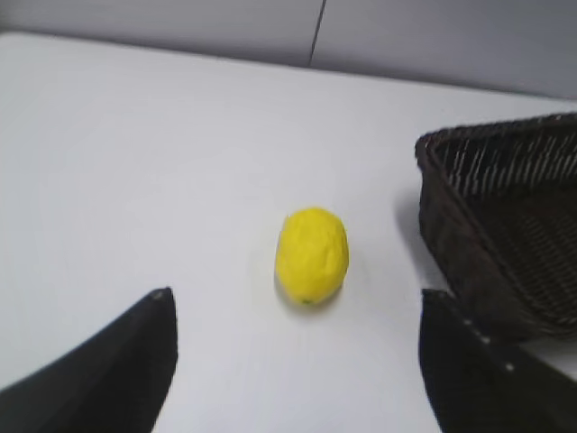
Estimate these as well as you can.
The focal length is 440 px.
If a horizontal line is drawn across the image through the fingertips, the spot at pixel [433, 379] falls below it.
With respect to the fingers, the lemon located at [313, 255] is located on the right.
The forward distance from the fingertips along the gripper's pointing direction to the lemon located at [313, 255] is 18 centimetres.
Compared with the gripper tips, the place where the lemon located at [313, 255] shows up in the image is higher.
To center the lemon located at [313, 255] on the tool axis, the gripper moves 1 centimetre right and 7 centimetres down.
